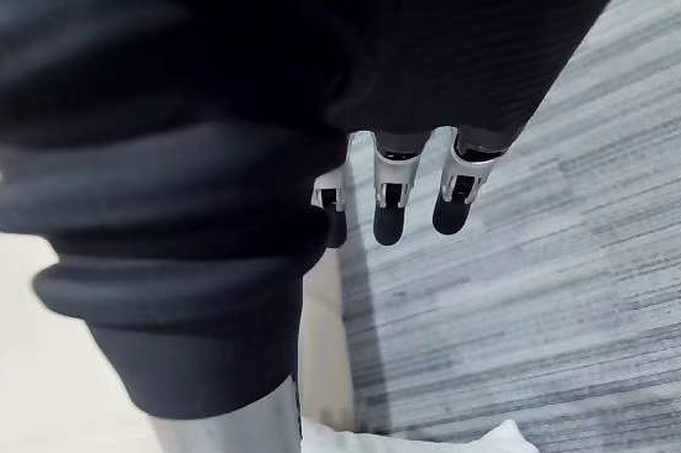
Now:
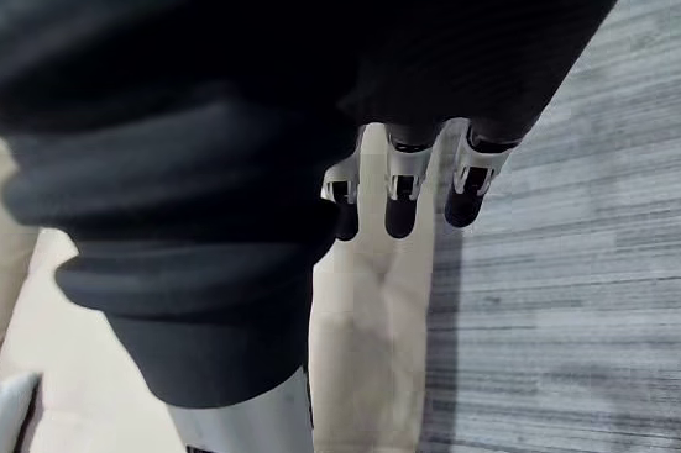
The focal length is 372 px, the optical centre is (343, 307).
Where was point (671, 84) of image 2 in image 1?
hidden
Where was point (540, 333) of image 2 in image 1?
[443, 312]
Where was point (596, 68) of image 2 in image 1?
hidden
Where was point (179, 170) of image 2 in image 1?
on the gripper
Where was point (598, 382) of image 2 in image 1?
[499, 339]
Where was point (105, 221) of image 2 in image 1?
on the gripper
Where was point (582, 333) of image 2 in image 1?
[476, 303]
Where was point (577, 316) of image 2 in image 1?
[469, 290]
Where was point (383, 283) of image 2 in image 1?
hidden
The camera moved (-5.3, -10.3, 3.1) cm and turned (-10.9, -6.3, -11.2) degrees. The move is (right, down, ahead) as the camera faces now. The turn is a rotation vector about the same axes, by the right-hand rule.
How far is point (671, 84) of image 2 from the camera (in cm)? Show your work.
In image 1: hidden, so can't triangulate
Depth by eye ~ 54.4 cm
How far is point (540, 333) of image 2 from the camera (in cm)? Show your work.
In image 1: (443, 312)
Lens distortion: small
With the camera's turn undone = (443, 312) rotated by (10.9, 6.3, 11.2) degrees = (494, 264)
Parallax in y = 264 - 333 = -69 px
Pixels from centre = 264 - 307 = -43 px
Depth = (focal length * move down - pixels from centre * move ahead) / parallax = (372 * (-10.3) - (-43) * 3.1) / (-69) = (-3831.6 - (-133.3)) / (-69) = -3698.3 / (-69) = 53.6 cm
